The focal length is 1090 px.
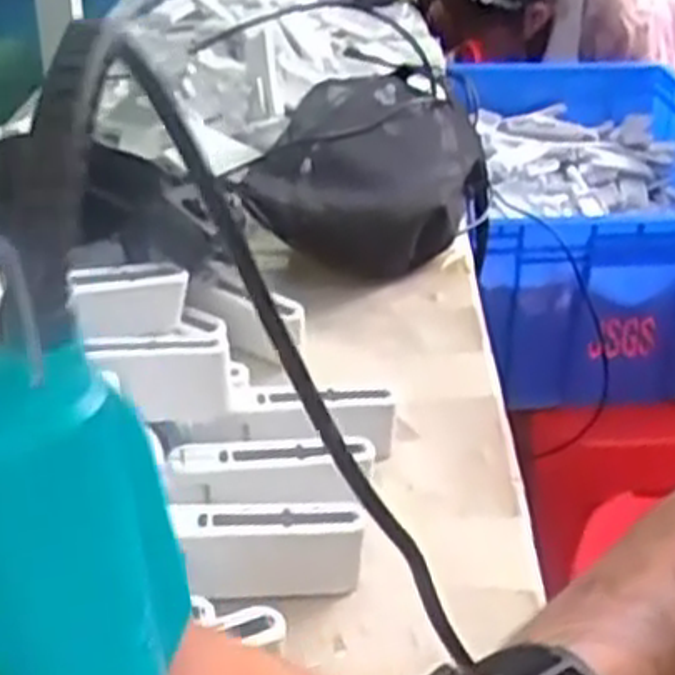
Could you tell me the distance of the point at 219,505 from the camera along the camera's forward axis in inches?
20.29

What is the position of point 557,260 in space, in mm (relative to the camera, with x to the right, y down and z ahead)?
(216, -75, 1053)

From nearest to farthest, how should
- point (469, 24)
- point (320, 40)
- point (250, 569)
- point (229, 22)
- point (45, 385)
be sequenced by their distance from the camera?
point (45, 385)
point (250, 569)
point (320, 40)
point (229, 22)
point (469, 24)

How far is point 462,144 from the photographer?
995mm

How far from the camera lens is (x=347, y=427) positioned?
628 millimetres

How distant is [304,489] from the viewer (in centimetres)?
54.4

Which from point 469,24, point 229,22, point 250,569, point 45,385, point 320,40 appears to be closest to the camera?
point 45,385

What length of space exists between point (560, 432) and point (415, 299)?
1.184 ft

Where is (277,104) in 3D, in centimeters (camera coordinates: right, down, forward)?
(-5.6, -21.8, 101.2)

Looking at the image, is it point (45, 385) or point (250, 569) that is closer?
point (45, 385)

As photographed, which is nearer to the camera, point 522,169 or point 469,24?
point 522,169

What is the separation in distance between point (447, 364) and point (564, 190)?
66.1cm

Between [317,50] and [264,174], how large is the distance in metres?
0.50

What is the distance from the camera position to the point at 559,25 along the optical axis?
1.58m

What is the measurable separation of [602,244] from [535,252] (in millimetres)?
68

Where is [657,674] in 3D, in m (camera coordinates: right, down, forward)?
(0.097, 0.102, 0.327)

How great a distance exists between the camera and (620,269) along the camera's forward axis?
3.492ft

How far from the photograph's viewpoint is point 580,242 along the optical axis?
104.7 centimetres

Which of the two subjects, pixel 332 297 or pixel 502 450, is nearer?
pixel 502 450

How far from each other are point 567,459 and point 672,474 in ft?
0.37

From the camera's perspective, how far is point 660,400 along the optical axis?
1.14 meters

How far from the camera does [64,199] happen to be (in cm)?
81.9

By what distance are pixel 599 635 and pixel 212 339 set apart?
39.7 cm
